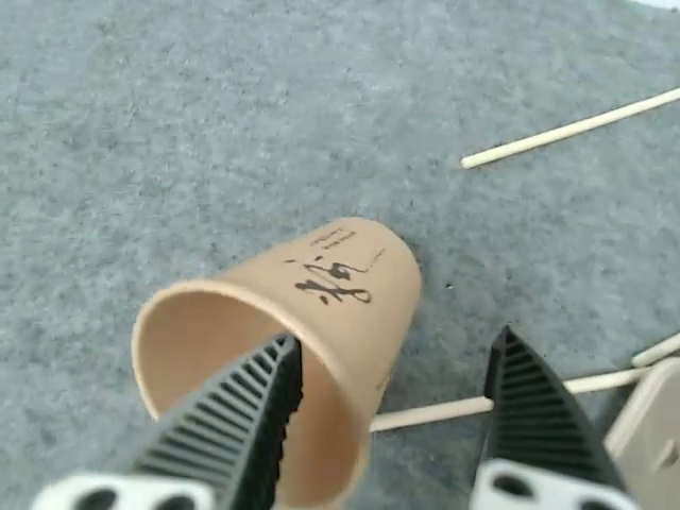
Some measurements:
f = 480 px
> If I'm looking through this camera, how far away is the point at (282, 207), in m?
0.233 metres.
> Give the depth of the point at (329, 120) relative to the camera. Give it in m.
Roughly 0.254 metres from the viewpoint.
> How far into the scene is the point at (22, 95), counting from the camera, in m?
The camera is 0.245 metres from the point at (22, 95).
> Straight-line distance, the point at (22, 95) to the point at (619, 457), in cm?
About 32.9 centimetres apart.
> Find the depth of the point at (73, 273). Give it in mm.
Around 213 millimetres.
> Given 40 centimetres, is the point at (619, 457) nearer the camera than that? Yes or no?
yes
